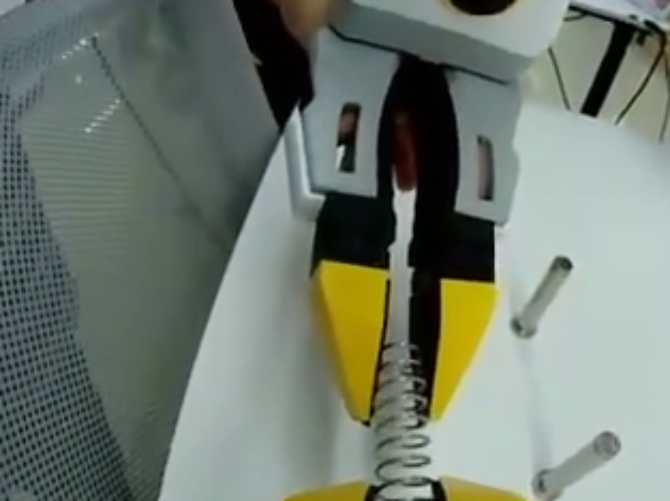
Is it the case that the spring located at (407, 420) is closer to the camera than point (570, 58)?
A: No B: Yes
B: Yes
Is it the case that point (118, 253) is closer to the camera than point (379, 33)?
A: No B: Yes
A: No
Is it the case that point (204, 26) is closer to the camera than point (43, 123)?
A: Yes B: No
B: No
Is it the case that point (46, 138) is closer to the camera than point (88, 491)?
A: Yes B: No
B: No
What's the spatial distance between point (46, 138) and point (88, 491)?
A: 4cm B: 2cm C: 17cm D: 8cm
C: 17cm
what's the real distance point (118, 253) to the spring located at (407, 420)
A: 10cm B: 32cm C: 6cm D: 18cm
D: 18cm
What distance separates point (204, 26) from point (43, 123)?
A: 26cm B: 15cm
B: 15cm
